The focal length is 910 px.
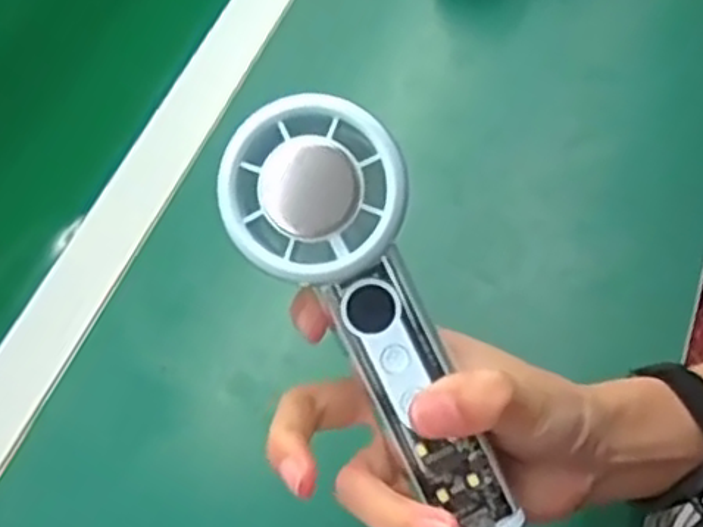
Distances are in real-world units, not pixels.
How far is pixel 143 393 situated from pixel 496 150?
235mm

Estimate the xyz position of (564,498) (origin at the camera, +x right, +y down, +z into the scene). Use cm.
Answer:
(8.0, 8.7, 33.8)

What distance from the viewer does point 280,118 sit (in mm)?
279

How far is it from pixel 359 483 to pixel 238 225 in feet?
0.29

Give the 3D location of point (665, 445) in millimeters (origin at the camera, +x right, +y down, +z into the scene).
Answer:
(125, 72, 355)

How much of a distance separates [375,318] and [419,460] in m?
0.05

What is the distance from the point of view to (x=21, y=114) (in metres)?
0.91

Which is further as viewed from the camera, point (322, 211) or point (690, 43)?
point (690, 43)

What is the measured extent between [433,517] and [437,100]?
1.044 ft

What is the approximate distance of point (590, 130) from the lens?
0.53 m

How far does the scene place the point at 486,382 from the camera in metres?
0.28

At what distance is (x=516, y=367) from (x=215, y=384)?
0.19 m

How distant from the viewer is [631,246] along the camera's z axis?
505mm

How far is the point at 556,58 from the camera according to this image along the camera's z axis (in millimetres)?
543

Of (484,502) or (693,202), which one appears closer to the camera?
(484,502)

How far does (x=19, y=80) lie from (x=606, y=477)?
0.74 meters

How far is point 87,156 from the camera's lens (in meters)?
0.96

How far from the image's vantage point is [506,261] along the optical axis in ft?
1.62

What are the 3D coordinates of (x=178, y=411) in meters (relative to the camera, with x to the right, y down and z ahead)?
(-0.085, 0.073, 0.467)

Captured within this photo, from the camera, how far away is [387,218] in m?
0.28
